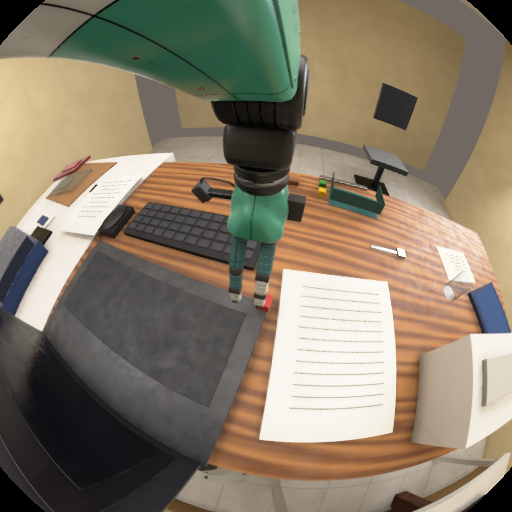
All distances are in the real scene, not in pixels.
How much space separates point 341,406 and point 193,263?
1.661 feet

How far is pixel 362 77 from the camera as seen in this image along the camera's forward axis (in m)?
1.899

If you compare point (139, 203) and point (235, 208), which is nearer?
point (235, 208)

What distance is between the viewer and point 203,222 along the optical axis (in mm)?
584

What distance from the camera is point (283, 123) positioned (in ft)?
0.433

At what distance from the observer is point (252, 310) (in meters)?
0.433

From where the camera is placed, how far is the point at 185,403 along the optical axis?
0.307m

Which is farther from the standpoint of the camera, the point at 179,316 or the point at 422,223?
the point at 422,223

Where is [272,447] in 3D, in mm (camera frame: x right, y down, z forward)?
(33, 382, 268)

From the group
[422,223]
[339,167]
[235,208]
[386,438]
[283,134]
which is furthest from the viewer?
[339,167]

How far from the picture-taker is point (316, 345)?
39.4cm

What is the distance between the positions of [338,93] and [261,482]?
4413mm

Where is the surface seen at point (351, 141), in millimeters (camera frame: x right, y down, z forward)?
(1708, -2048, 2887)

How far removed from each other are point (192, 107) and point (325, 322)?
13.766 feet

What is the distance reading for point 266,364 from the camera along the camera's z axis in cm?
37.8

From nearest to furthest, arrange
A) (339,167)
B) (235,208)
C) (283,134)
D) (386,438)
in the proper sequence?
(283,134), (235,208), (386,438), (339,167)

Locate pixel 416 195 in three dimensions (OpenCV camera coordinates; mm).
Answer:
(2309, -870, 2133)

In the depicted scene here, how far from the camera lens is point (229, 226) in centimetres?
23.0

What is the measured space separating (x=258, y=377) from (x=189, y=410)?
0.161 metres

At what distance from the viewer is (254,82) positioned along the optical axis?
61 mm

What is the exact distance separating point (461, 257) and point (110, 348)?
4.179 ft

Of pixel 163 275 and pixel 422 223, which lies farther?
pixel 422 223

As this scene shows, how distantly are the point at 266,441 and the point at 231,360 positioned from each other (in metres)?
0.195
